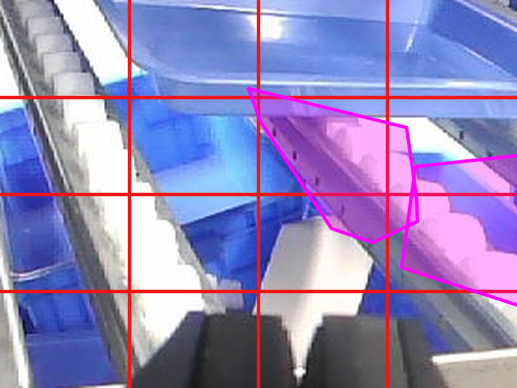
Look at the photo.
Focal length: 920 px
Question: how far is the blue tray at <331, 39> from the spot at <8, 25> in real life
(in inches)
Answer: 9 in

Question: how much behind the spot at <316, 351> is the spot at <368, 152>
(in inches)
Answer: 18 in

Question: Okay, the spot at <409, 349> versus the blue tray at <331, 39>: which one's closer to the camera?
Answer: the spot at <409, 349>

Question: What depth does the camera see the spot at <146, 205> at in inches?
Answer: 16 in

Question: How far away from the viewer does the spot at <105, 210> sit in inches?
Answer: 16 in

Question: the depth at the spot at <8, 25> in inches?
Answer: 25 in

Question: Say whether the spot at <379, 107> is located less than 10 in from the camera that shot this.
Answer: no

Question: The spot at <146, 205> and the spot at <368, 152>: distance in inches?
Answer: 8 in

